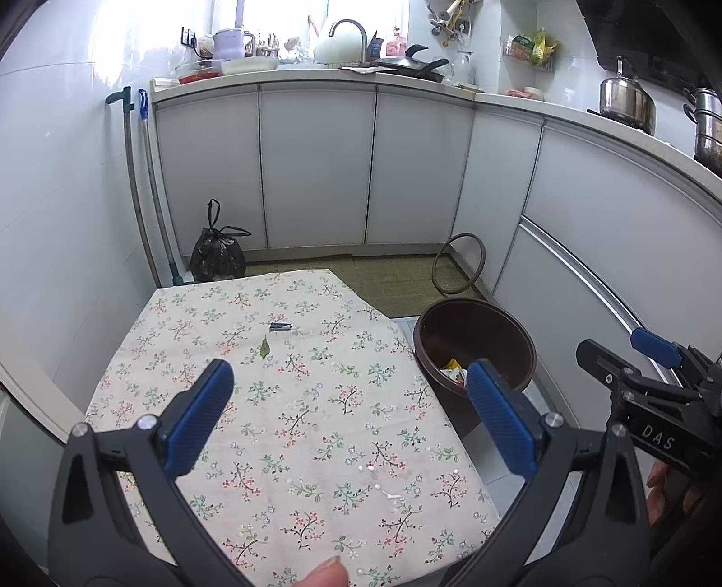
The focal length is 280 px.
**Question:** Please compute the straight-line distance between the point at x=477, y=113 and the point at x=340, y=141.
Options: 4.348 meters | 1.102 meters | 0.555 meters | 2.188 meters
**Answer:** 0.555 meters

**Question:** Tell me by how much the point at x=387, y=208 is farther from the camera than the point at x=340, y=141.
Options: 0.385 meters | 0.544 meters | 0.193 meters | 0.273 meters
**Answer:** 0.193 meters

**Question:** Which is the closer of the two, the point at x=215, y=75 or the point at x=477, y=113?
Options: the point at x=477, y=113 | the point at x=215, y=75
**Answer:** the point at x=215, y=75

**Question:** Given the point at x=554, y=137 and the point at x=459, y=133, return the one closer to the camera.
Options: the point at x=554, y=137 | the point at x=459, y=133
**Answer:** the point at x=554, y=137

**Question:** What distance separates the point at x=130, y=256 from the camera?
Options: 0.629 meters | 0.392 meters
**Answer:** 0.629 meters

